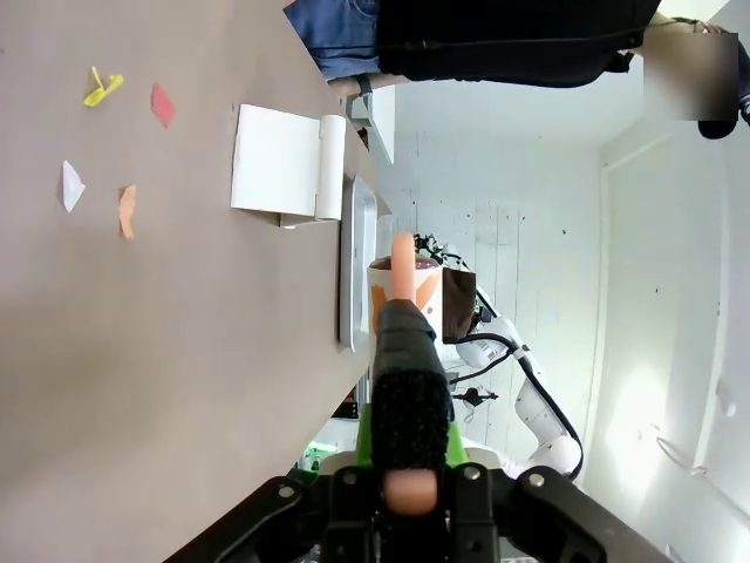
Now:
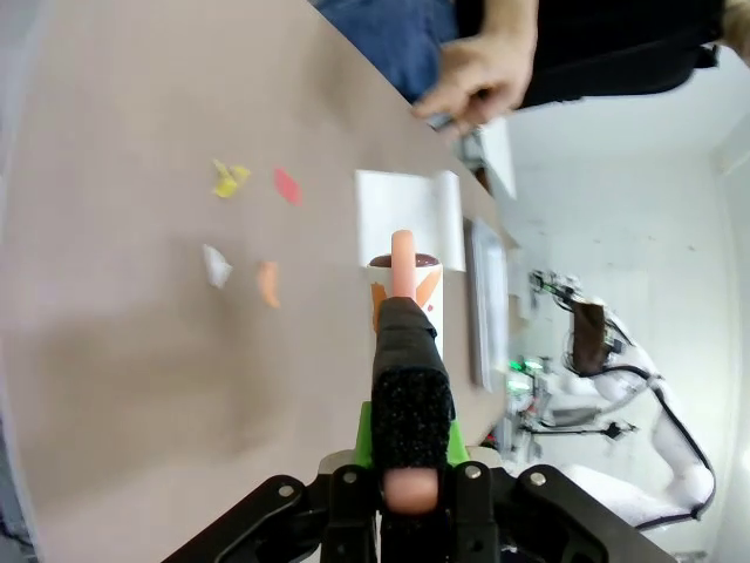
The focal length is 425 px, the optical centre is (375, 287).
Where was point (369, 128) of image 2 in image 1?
[261, 61]
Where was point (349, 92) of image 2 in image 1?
[248, 20]
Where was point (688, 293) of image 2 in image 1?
[556, 275]
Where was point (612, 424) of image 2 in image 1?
[470, 389]
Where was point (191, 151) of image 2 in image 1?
[66, 53]
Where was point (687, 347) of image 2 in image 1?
[551, 326]
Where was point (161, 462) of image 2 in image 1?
[3, 421]
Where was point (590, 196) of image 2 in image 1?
[468, 171]
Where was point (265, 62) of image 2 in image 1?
out of view
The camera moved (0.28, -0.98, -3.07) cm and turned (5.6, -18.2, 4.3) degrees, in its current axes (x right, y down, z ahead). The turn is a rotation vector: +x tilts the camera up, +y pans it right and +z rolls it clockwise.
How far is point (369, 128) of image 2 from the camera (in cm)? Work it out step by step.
In image 1: (261, 61)
Lens distortion: too large to triangulate
Estimated depth: about 47.6 cm
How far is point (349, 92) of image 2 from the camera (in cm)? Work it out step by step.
In image 1: (248, 20)
Lens distortion: too large to triangulate
Estimated depth: about 43.6 cm
